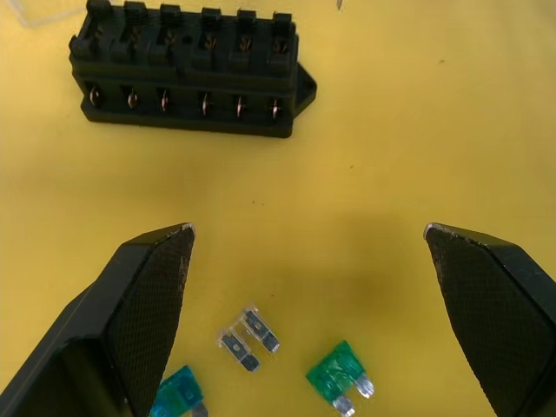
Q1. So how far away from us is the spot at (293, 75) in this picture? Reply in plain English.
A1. 13.0 centimeters, roughly.

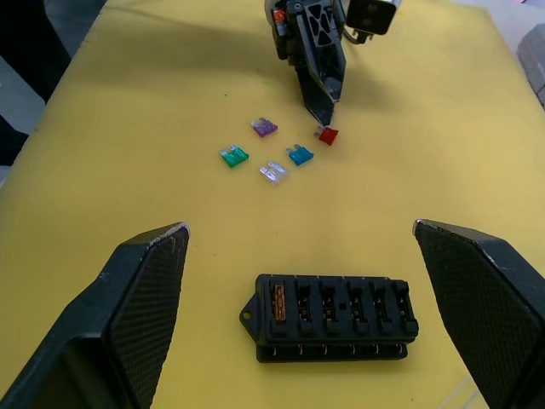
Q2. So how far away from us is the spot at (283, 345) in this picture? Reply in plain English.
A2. 17.8 centimeters, roughly.

